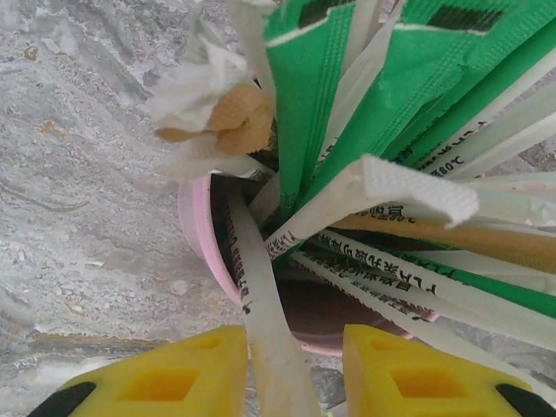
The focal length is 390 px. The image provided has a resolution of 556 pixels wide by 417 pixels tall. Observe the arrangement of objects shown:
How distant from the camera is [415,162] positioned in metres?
0.141

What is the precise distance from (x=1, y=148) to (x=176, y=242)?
0.384 feet

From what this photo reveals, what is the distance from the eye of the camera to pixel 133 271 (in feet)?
0.827

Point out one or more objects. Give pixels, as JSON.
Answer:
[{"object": "pink cup", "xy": [198, 244]}]

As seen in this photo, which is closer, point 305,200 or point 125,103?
point 305,200

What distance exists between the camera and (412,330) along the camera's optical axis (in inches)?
4.77

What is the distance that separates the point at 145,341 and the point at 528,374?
330mm

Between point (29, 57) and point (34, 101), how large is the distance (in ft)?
0.088

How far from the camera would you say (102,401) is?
60 millimetres

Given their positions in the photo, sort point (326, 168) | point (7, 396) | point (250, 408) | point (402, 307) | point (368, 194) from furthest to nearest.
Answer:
point (250, 408), point (7, 396), point (402, 307), point (326, 168), point (368, 194)

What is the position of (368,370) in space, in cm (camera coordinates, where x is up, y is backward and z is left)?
(-2.8, -6.8, -1.6)

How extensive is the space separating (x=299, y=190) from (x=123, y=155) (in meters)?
0.180

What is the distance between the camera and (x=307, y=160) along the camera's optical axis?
94 mm

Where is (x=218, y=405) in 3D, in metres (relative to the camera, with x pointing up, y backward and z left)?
(-0.032, -0.064, 0.010)

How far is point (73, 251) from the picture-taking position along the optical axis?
0.243 metres

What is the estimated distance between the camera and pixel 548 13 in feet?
0.247

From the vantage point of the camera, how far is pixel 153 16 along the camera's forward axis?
0.258 meters

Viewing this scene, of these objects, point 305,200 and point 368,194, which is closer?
point 368,194
